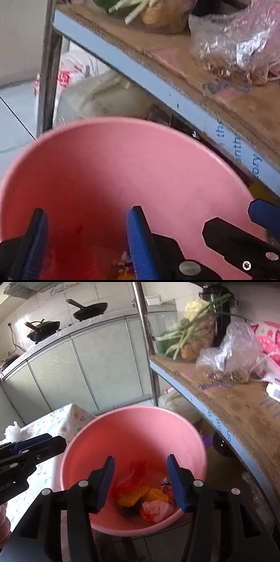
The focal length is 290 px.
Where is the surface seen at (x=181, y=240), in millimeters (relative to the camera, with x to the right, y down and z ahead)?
(53, 120, 333)

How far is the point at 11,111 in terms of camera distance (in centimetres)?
96.7

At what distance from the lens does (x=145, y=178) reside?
32.3 cm

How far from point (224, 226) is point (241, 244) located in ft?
0.057

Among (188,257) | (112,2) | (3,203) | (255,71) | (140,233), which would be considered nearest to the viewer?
(140,233)

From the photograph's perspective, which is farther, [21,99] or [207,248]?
[21,99]

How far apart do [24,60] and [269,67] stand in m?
0.921

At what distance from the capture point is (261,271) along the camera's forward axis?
11.7 centimetres

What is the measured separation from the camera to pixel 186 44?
42.0cm

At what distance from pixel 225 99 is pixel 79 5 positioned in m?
0.293

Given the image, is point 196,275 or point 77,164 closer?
point 196,275

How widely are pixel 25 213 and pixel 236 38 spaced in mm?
291

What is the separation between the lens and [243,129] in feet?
0.990

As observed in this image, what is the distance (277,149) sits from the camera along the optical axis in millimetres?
282

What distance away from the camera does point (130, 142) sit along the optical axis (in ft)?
0.961

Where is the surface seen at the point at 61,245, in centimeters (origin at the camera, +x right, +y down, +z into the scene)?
(-8.8, 12.4, 31.0)

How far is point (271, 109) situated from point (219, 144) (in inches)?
3.27

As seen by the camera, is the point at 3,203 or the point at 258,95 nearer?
the point at 3,203

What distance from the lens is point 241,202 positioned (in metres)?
0.258

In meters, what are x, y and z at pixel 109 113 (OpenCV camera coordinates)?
(-0.055, -0.047, 0.519)

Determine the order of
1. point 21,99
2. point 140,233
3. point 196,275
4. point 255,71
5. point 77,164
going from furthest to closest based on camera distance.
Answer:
point 21,99 → point 255,71 → point 77,164 → point 140,233 → point 196,275

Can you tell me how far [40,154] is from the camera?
0.754 feet

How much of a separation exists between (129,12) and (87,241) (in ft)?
1.083
